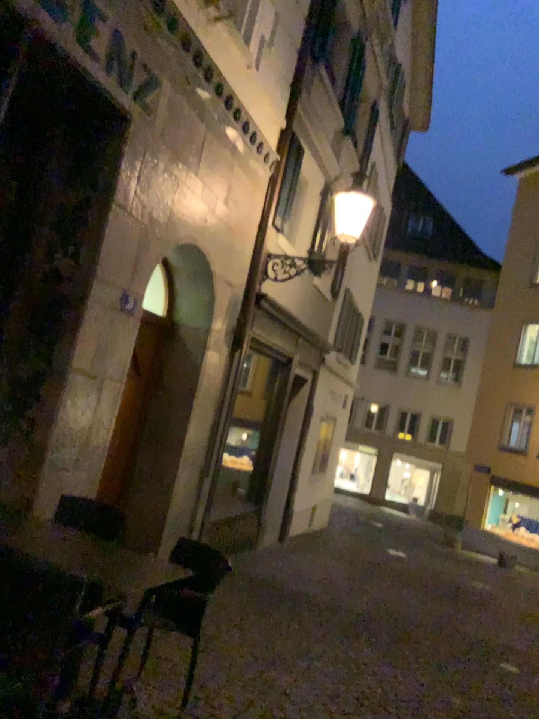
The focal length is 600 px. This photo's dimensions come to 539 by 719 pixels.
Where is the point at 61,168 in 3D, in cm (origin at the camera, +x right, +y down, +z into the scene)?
(-151, -134, 439)

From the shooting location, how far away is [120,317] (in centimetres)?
465

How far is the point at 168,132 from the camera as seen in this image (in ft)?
15.8

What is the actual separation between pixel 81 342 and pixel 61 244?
720mm

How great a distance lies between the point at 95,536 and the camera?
3.68m

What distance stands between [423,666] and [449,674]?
19cm

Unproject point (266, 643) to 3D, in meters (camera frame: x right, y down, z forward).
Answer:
(-0.01, 2.18, 4.49)

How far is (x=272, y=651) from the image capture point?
4305 mm

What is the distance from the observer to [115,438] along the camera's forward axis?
485 centimetres

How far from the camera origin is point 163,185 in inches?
193

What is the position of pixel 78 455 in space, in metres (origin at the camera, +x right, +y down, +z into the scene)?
(-1.41, 0.77, 4.45)

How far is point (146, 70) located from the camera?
442 centimetres

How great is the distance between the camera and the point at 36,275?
169 inches

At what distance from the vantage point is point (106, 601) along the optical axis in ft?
9.29
